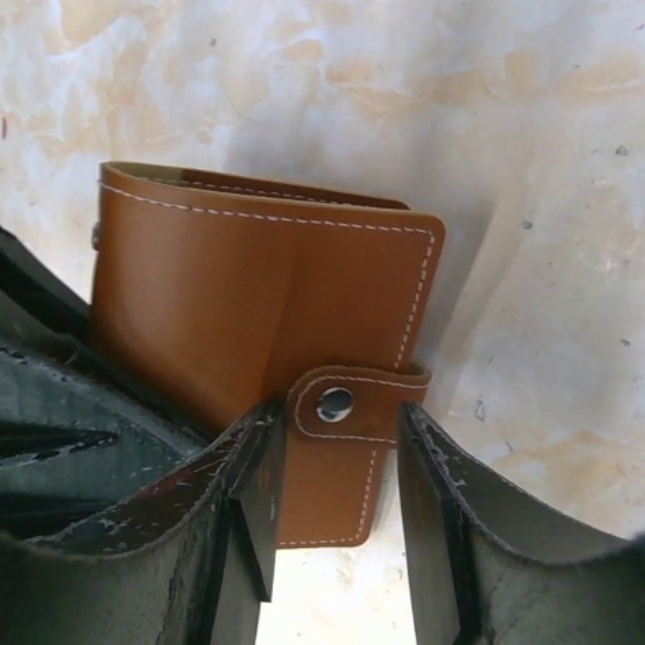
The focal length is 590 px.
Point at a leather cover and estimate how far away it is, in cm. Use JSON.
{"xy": [265, 276], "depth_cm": 12.7}
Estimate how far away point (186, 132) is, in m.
0.198
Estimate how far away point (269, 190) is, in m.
0.144
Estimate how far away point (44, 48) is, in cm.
23.0
